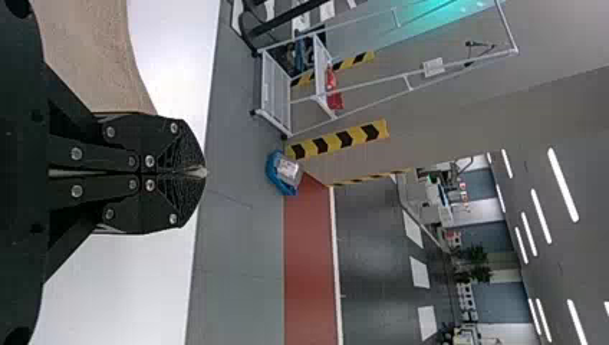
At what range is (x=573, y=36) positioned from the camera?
1.70 metres

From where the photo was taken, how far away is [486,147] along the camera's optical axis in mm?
2341

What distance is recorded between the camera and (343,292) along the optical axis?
2887 millimetres

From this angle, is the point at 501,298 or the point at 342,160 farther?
the point at 501,298

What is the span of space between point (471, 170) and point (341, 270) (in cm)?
1190.4

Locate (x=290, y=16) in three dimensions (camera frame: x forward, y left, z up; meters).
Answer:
(2.180, 0.129, 1.085)

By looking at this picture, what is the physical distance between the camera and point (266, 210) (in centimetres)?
203.5

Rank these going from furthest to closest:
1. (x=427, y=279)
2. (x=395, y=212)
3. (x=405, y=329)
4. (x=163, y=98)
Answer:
1. (x=427, y=279)
2. (x=395, y=212)
3. (x=405, y=329)
4. (x=163, y=98)

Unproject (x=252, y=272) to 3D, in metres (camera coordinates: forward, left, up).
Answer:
(1.774, 0.326, -0.577)

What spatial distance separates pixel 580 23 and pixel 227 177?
213.2 centimetres

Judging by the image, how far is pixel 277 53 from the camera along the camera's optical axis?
2.62m

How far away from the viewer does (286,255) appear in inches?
84.16

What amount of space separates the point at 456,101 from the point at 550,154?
464.4 cm

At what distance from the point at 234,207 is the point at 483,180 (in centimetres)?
1329.2

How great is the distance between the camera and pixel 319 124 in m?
2.28

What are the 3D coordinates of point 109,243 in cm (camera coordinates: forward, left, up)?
(34.3, 22.1, -8.0)

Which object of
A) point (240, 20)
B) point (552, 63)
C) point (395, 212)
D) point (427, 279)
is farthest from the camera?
point (427, 279)

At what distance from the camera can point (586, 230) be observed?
15.167 ft

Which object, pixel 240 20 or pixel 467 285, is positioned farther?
pixel 467 285

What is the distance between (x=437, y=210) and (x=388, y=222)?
3.27m

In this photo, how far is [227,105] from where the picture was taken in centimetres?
190.4

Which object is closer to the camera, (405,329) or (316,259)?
(316,259)

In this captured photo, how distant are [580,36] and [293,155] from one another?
1.86 metres
